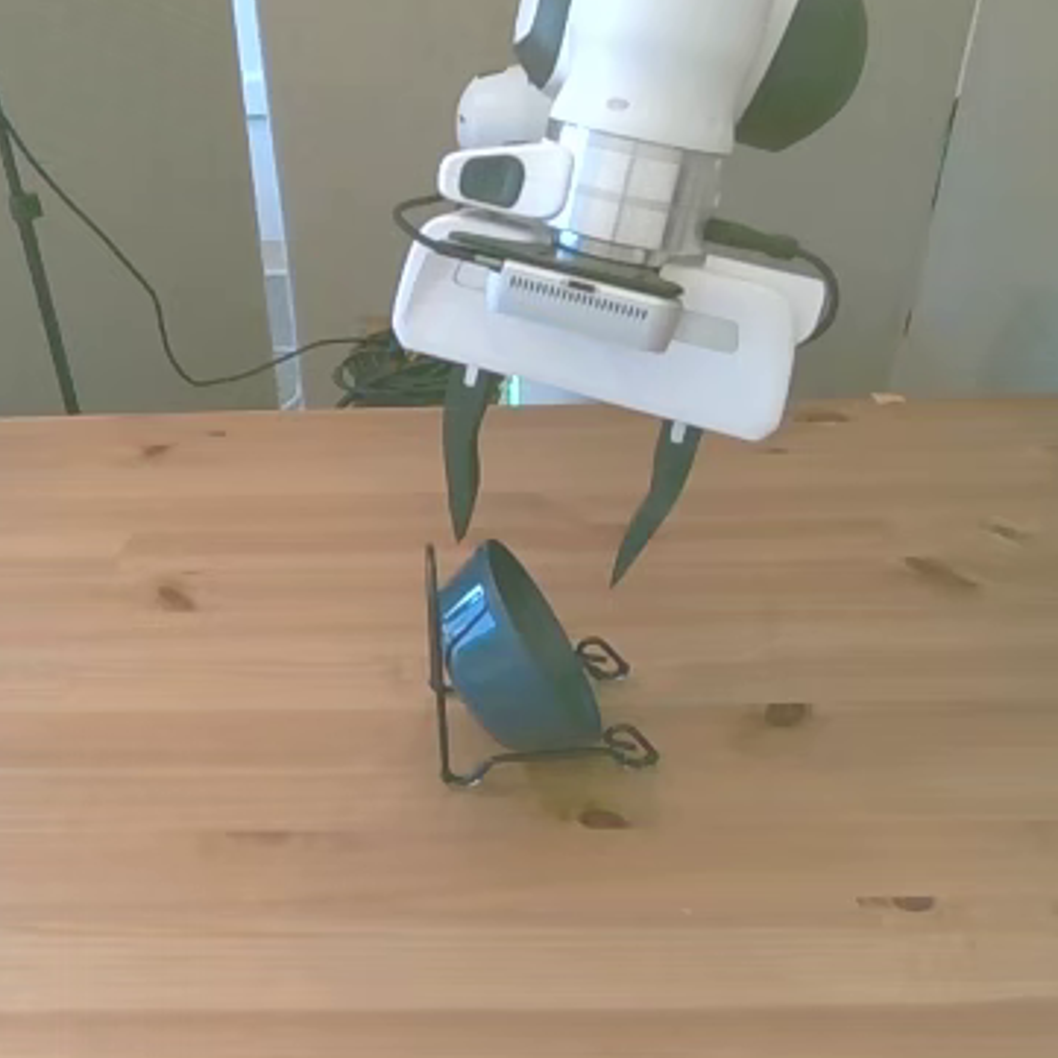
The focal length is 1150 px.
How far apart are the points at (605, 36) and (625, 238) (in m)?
0.087
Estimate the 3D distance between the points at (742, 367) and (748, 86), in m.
0.151
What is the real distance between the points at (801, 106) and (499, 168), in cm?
17.1
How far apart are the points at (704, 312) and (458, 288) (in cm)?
12.1
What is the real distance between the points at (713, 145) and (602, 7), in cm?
7.7
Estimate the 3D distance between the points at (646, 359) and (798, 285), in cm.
7.7
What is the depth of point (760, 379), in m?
0.542
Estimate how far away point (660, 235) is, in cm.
51.9
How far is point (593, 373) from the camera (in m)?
0.566
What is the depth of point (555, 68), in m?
0.556
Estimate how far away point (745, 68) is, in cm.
50.8
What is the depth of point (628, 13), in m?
0.489
